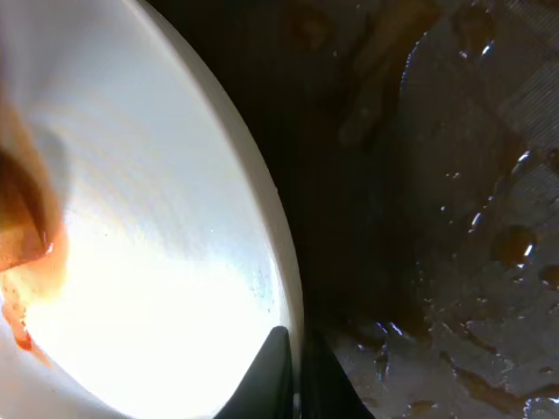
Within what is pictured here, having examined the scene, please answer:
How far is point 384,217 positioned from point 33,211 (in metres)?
0.121

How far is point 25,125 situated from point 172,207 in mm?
61

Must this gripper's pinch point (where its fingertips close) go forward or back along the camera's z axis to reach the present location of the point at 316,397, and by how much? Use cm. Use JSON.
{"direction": "back", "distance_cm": 3.4}

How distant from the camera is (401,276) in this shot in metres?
0.086

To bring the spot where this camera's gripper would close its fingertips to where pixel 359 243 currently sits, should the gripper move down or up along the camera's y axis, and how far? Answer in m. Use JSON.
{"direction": "up", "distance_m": 0.026}

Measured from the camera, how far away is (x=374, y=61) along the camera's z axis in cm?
7.4

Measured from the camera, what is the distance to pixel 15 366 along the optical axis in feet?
0.568

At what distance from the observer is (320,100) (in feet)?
0.268

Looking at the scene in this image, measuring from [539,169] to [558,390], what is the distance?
0.049 metres

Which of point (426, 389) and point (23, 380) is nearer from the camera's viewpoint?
point (426, 389)

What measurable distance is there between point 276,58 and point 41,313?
0.485 feet

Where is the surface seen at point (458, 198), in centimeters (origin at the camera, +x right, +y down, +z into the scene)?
(3.6, -0.2, 7.5)

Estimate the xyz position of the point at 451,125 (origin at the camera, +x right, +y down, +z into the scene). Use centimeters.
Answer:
(3.3, -1.6, 7.1)

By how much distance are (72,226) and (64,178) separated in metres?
0.017

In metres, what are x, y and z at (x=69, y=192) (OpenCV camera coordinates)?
(-0.068, -0.005, 0.125)

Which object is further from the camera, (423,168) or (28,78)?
(28,78)

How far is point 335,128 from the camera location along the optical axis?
0.082 metres

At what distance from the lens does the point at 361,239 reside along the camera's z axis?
88 millimetres

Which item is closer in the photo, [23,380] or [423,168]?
[423,168]

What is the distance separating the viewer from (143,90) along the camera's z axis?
0.312ft

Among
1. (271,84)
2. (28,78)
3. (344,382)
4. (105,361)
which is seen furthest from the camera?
(105,361)

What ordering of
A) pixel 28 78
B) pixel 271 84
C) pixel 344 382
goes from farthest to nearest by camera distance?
pixel 28 78 → pixel 271 84 → pixel 344 382

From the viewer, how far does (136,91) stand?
9.6 cm

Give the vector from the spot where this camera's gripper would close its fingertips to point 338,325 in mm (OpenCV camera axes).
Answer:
(12, -4, 4)

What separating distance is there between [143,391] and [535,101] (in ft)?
0.499

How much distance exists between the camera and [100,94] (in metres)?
0.102

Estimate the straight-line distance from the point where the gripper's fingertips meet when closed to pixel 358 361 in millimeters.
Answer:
19
